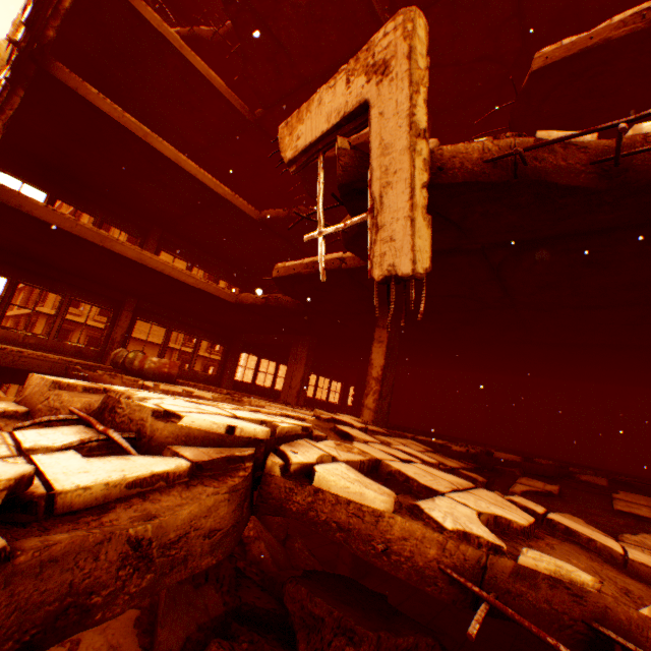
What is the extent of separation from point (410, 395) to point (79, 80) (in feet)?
48.4

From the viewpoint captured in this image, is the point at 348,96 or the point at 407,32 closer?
the point at 407,32

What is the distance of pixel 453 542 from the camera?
6.10ft

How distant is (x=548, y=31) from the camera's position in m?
6.98

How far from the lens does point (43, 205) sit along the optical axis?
6770 millimetres

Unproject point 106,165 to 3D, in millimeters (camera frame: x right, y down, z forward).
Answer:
(-6503, -4753, 9656)

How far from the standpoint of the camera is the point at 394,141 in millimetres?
2145

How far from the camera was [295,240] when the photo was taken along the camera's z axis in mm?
11859

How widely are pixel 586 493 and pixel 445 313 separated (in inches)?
158

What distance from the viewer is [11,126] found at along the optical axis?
28.8 feet

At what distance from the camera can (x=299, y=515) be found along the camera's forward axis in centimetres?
203

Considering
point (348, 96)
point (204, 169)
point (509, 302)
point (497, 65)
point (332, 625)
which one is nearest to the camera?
point (348, 96)

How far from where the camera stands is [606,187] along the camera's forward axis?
2584 millimetres

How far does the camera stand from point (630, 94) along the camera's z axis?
513cm

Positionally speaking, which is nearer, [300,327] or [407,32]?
[407,32]

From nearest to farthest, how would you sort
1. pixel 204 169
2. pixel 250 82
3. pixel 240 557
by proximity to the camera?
pixel 240 557, pixel 250 82, pixel 204 169

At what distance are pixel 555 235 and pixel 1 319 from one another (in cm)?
1383

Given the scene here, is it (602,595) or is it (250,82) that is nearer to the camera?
(602,595)

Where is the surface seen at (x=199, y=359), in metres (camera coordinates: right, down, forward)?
(-12.36, 3.35, 32.03)

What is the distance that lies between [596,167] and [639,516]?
4310mm

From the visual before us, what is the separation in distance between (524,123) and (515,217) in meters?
4.06

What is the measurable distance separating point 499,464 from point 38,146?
46.7 feet

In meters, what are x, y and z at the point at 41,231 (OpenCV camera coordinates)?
(-6.49, -2.15, 7.43)
